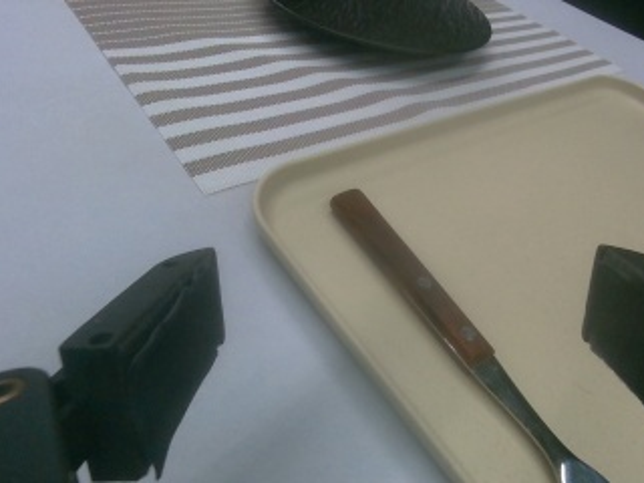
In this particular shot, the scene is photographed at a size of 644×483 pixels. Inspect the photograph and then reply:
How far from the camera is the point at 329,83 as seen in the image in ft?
0.992

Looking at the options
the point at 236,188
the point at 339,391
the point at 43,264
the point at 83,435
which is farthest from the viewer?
the point at 236,188

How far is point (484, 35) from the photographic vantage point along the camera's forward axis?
1.193 ft

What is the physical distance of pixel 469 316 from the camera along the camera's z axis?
0.592ft

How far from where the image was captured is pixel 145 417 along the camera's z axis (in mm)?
67

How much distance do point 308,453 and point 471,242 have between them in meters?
0.127

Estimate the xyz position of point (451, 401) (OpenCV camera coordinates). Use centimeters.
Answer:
(4.7, 5.7, 15.3)

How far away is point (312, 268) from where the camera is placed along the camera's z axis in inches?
7.37

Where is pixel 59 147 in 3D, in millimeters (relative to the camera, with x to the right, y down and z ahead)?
(-125, -45, 221)

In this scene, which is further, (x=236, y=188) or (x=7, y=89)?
(x=7, y=89)

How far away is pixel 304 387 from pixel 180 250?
0.079 m

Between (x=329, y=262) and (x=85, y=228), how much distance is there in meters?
0.102

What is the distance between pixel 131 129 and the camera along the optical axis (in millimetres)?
238

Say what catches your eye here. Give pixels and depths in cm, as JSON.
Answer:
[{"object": "fork", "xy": [417, 288], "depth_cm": 17.9}]

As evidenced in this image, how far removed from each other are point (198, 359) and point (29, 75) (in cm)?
25.1

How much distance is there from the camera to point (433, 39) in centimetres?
36.6

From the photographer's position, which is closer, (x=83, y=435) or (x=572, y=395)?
(x=83, y=435)

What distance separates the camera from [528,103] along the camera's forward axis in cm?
31.8
